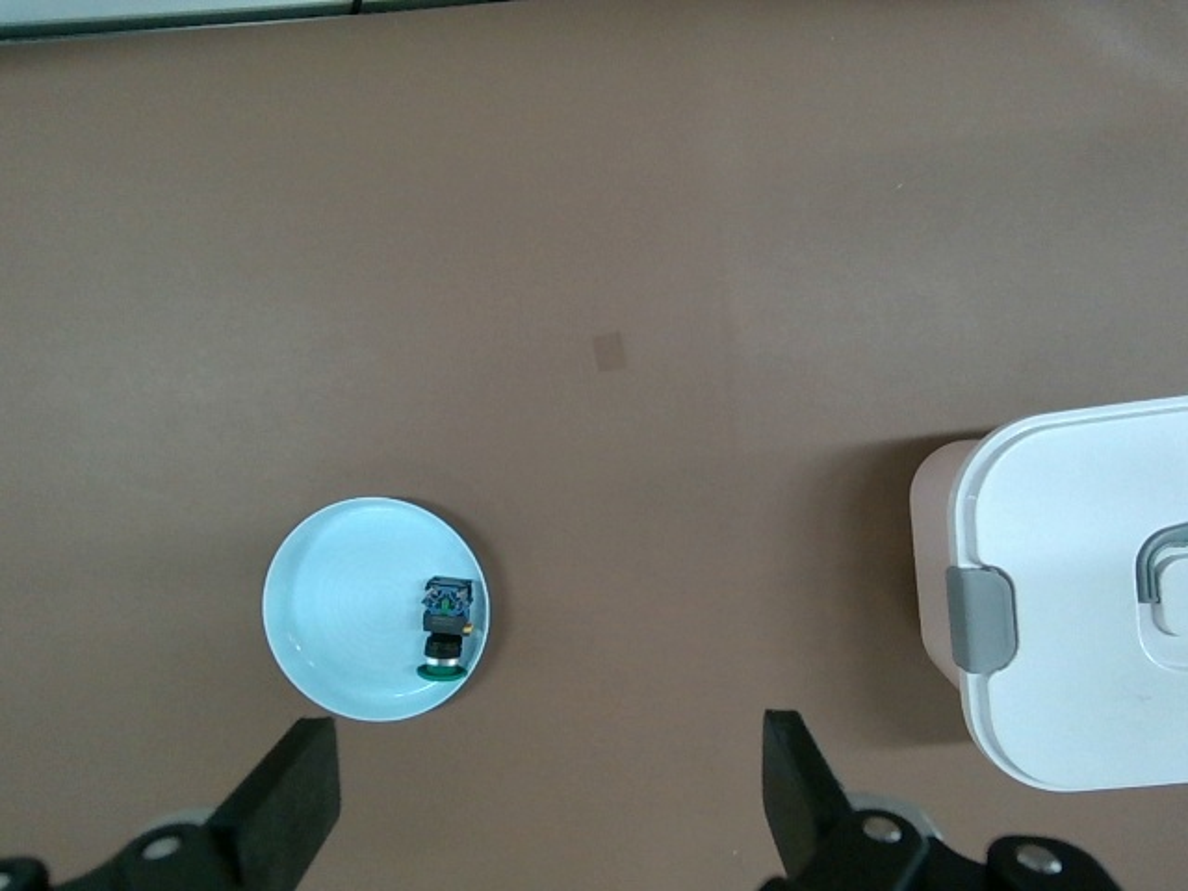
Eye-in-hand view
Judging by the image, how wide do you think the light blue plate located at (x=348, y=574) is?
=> 18.3 centimeters
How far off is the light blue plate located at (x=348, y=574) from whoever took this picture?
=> 59.4 centimeters
